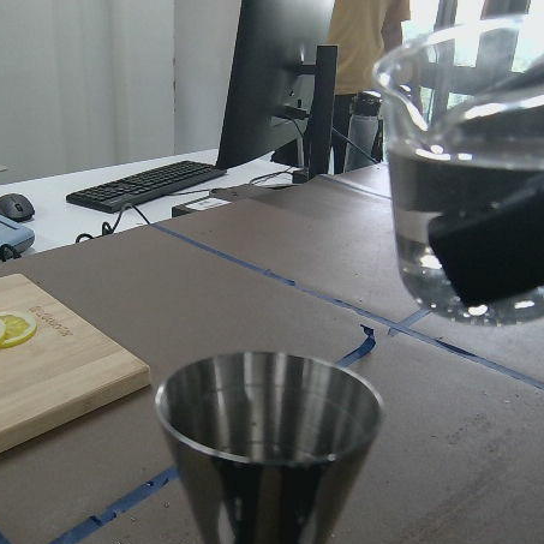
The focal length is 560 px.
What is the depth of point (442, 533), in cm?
32.6
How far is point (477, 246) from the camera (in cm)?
11.2
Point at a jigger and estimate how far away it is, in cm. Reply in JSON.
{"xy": [272, 431], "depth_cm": 14.5}
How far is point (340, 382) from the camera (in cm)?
13.6
